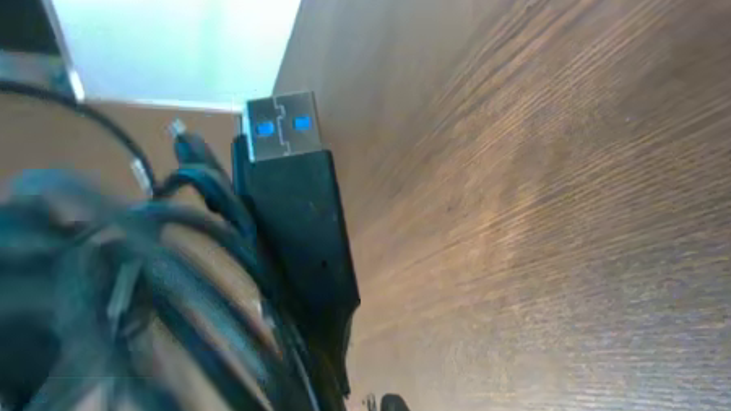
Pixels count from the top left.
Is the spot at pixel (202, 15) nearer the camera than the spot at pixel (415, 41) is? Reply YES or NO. NO
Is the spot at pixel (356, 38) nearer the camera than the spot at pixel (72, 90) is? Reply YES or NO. YES
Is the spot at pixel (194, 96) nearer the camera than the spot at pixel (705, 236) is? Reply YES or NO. NO
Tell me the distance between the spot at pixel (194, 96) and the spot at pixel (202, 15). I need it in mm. 250
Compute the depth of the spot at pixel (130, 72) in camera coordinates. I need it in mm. 963
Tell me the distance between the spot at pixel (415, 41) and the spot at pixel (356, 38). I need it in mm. 149
